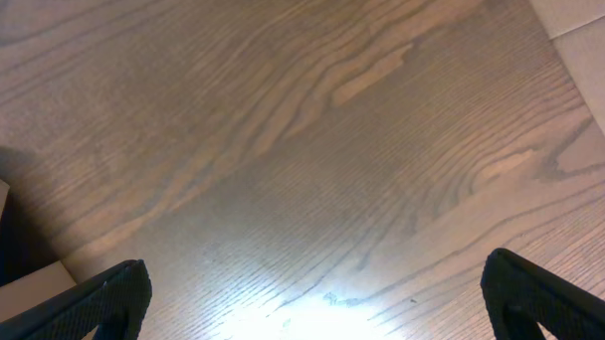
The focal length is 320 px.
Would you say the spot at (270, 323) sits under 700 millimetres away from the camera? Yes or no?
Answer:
yes
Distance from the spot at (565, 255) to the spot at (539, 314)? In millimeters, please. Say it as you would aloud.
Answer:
four hundred fifty-two millimetres
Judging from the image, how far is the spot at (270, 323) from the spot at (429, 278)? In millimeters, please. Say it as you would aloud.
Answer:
two hundred millimetres
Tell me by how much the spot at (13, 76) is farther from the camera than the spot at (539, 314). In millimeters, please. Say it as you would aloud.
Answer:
two hundred eighty-four millimetres
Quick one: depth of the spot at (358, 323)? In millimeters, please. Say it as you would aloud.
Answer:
three hundred ninety millimetres
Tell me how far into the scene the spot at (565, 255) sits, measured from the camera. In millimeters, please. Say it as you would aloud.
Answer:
four hundred eight millimetres
